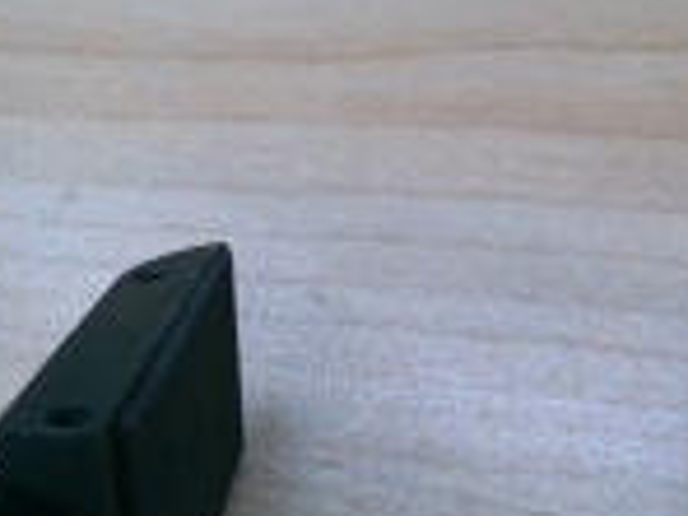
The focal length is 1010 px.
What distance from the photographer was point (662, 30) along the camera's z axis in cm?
13.7

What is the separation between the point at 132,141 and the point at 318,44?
0.028 meters

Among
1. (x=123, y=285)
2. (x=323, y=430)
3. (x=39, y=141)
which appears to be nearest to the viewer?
(x=123, y=285)

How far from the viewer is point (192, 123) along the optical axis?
0.442 ft

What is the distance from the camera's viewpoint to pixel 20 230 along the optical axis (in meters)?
0.128

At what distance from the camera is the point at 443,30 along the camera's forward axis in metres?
0.139

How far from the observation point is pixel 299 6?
0.143 metres

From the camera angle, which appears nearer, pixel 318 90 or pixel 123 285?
pixel 123 285

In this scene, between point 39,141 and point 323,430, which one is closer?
point 323,430

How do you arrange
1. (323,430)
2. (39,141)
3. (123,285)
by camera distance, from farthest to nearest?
(39,141), (323,430), (123,285)

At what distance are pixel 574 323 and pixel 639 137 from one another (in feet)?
0.094

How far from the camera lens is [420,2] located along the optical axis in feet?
0.466

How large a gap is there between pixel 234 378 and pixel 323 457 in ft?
0.054

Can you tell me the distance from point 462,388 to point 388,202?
2.6 cm

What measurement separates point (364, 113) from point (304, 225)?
0.060ft

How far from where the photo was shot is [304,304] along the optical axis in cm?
12.0

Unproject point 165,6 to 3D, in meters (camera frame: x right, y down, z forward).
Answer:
(-0.025, -0.035, 0.145)

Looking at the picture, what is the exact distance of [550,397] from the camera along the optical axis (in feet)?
0.368

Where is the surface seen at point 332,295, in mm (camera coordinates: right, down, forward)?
(-1, 4, 121)

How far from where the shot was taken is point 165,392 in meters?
0.075

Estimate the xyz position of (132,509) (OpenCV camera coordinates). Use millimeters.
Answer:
(-14, 17, 69)

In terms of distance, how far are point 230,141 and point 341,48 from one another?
2.1 cm
